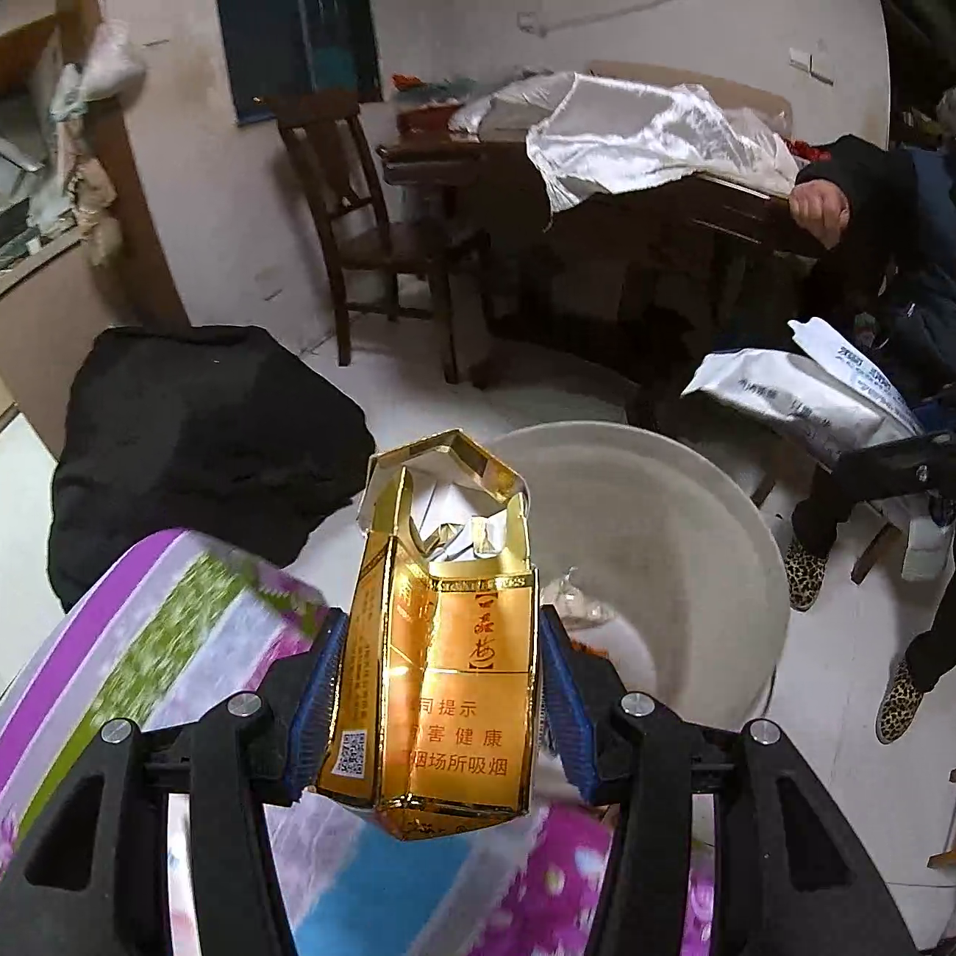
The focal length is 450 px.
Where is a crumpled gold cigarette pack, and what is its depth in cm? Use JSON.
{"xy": [443, 662], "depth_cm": 10.3}
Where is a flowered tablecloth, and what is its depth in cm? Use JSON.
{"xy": [149, 648], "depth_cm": 28.6}
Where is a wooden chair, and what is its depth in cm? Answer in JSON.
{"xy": [382, 251], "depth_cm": 115.1}
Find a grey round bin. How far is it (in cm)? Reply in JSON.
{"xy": [679, 515], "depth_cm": 31.1}
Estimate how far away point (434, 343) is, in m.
1.499
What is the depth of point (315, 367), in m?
1.482
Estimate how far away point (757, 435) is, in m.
1.086
